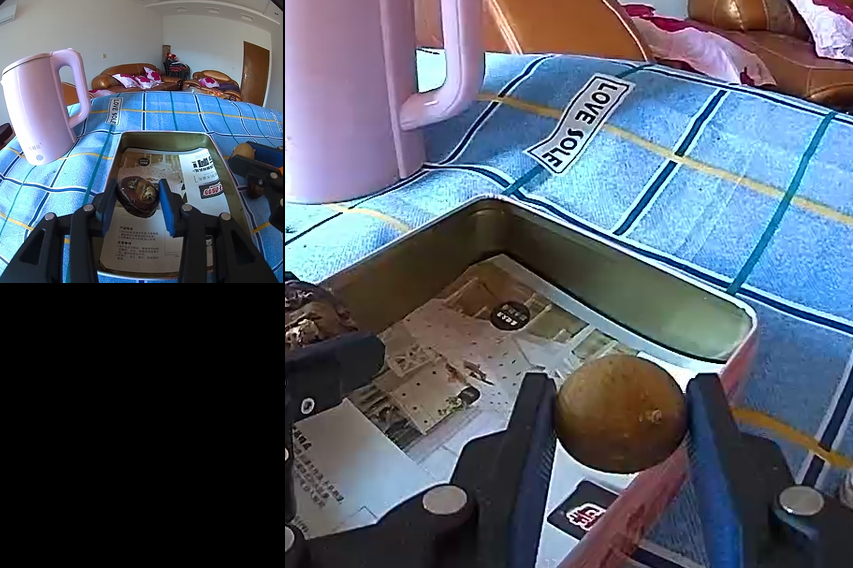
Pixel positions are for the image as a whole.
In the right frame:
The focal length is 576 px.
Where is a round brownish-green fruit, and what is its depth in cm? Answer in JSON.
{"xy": [621, 414], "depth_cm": 11.0}
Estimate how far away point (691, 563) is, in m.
0.174
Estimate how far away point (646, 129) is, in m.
0.394
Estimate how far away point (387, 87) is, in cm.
35.0
